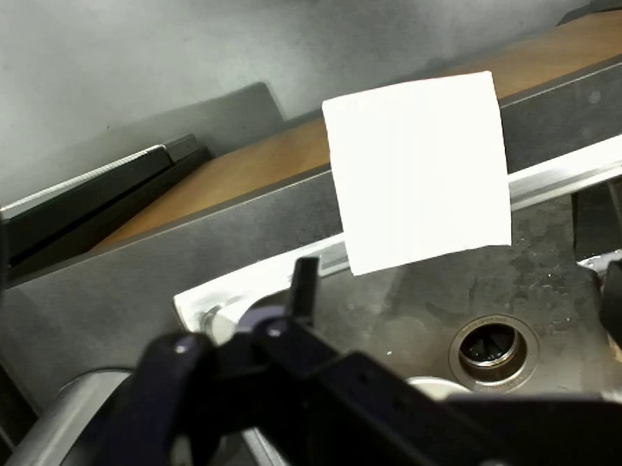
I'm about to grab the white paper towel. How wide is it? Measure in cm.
14.2 cm
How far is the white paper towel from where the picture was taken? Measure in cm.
42.5 cm
